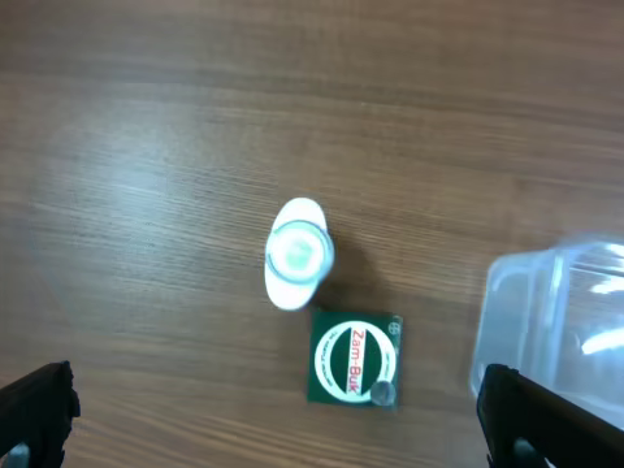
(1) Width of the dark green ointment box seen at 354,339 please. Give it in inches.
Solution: 2.4 in
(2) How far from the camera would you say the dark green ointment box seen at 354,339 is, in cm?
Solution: 29.0 cm
